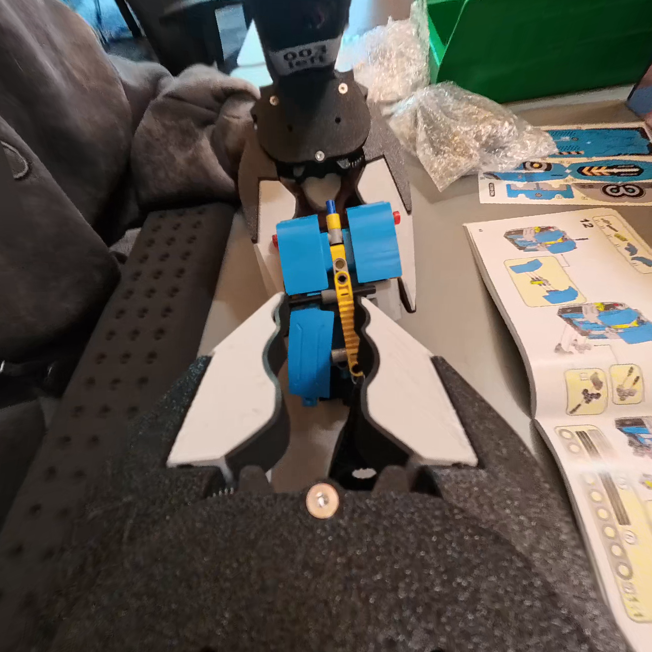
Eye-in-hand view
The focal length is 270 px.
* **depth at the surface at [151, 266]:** 0.270 meters
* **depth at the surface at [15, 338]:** 0.205 meters
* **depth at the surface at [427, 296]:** 0.237 meters
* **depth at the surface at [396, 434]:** 0.067 meters
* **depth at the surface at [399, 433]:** 0.068 meters
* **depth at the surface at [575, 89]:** 0.335 meters
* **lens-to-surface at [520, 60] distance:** 0.307 meters
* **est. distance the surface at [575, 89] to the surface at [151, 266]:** 0.534 meters
